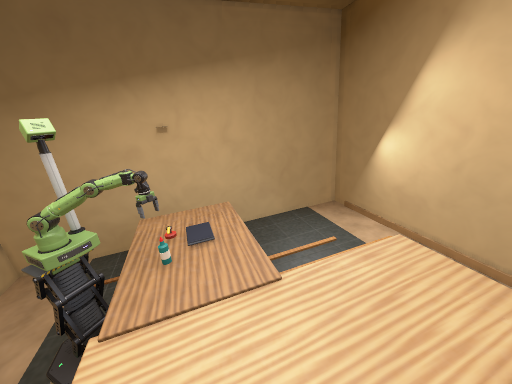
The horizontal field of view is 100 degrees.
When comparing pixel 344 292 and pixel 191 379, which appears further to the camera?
pixel 344 292

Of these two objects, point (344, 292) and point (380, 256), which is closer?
point (344, 292)

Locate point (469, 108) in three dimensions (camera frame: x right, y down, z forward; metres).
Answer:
(1.989, -0.778, 2.005)

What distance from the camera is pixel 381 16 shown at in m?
2.610

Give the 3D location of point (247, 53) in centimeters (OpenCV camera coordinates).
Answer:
(-11.3, -184.8, 287.2)

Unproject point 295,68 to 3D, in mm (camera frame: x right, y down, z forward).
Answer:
(578, -1807, 3149)

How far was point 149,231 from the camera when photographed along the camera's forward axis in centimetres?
184.9

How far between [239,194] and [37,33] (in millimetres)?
2824

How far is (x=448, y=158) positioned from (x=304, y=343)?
2465mm

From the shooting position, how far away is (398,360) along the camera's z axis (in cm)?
77.8

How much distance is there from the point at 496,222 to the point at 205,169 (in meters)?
3.217

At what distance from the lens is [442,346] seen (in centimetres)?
80.9

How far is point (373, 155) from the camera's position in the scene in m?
3.102

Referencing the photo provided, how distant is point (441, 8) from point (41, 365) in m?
4.611

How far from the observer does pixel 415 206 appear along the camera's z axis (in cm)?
266.6

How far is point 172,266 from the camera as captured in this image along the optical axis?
1370 mm

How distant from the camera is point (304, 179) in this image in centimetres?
376.0

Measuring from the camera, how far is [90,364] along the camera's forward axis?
0.859 m

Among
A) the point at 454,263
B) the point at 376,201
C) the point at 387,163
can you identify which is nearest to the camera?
the point at 454,263

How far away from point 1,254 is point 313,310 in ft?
11.854

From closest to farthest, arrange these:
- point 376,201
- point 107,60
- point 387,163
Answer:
point 107,60 < point 387,163 < point 376,201

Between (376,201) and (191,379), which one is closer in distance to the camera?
(191,379)

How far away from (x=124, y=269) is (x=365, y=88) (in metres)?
3.479
